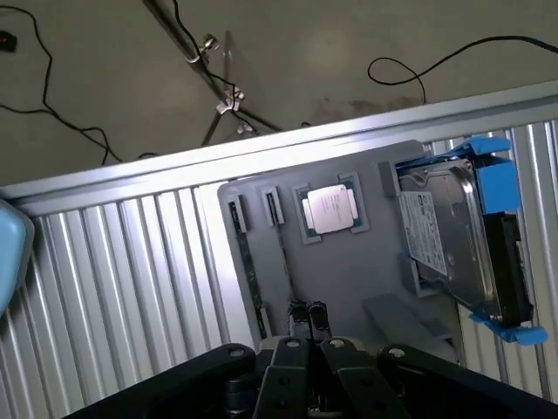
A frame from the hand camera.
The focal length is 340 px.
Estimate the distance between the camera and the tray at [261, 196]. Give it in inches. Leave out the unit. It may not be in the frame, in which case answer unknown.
13.3
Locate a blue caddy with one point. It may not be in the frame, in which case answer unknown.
[498, 187]
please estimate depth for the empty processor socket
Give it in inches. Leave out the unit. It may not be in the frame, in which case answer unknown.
unknown
